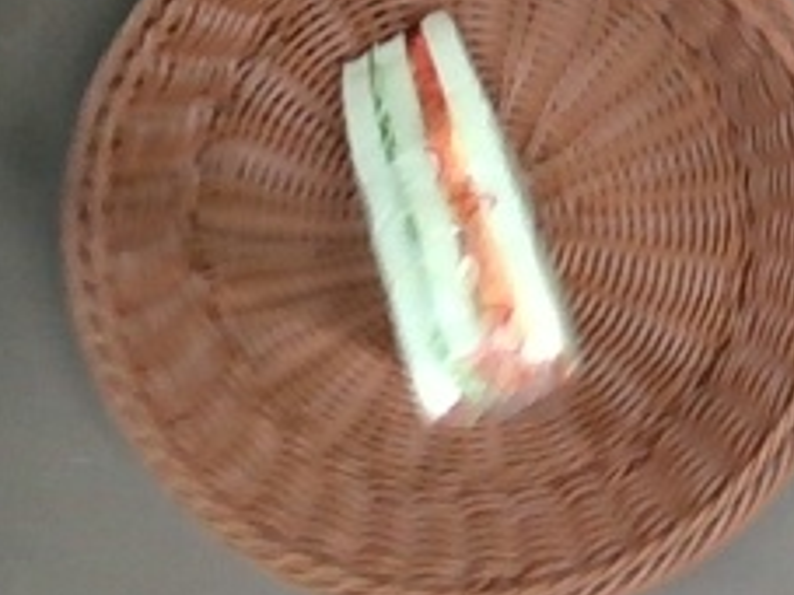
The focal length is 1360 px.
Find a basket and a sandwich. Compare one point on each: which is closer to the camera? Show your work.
Basket: at (690, 379), depth ≈ 54.7 cm
Sandwich: at (452, 225), depth ≈ 45.4 cm
Compare the depths: 45.4 < 54.7
Closer to the camera: sandwich
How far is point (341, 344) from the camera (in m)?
0.544
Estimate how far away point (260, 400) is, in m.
0.545
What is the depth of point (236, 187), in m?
0.533
